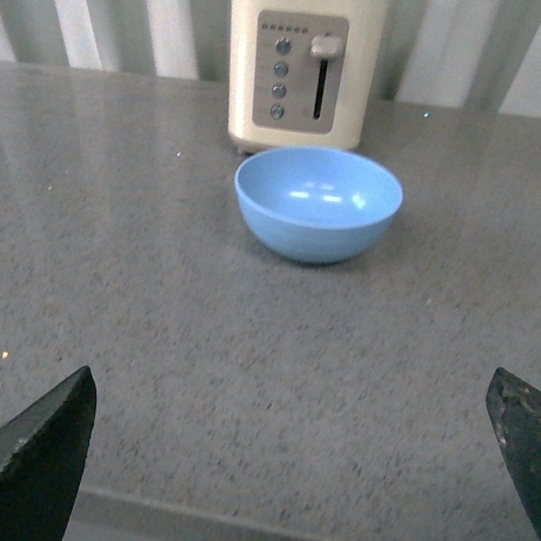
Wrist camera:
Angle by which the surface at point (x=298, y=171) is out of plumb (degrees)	19°
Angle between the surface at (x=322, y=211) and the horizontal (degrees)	29°
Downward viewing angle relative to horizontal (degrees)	37°
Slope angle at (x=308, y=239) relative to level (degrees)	73°
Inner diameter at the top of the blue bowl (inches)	5.1 inches
